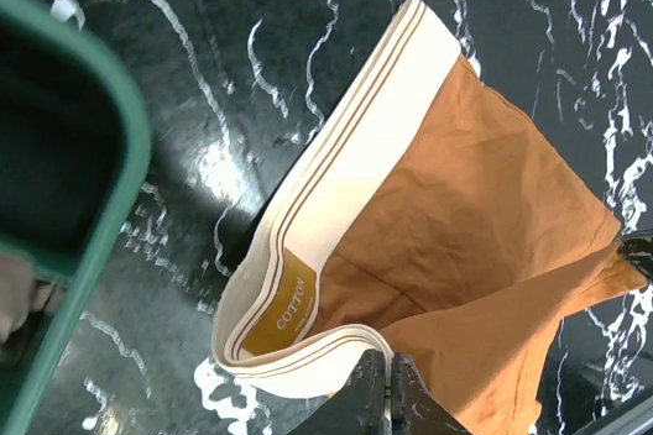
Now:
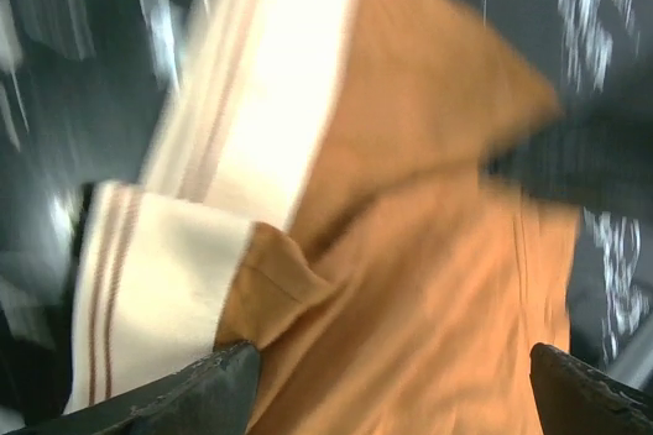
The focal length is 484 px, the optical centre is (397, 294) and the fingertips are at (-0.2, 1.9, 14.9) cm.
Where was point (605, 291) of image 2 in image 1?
[604, 369]
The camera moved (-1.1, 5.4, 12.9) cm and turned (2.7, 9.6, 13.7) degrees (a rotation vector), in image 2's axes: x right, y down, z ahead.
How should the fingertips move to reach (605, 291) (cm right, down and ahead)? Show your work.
Match in image 1: (604, 369)
Lens distortion: small
With the camera's turn undone = (604, 369) rotated by (-2.7, -9.6, -13.7) degrees = (529, 348)
Disparity in x = 529 - 605 = -76 px
Pixels from centre = 529 - 397 = 132 px
Depth = (focal length * move right - pixels from centre * move ahead) / disparity = (484 * (-1.1) - 132 * 12.9) / (-76) = (-532.4 - 1702.8) / (-76) = -2235.2 / (-76) = 29.4 cm
Right of the camera = (x - centre x) * depth / focal length = (605 - 397) * 29.4 / 484 = 12.6 cm
Down from the camera = (y - centre y) * depth / focal length = (291 - 294) * 29.4 / 484 = -0.2 cm
From the fingertips = (right, down, depth) - fingertips = (12.6, -0.2, 29.4) - (-0.2, 1.9, 14.9) = (12.8, -2.1, 14.5) cm
Between the fingers? no
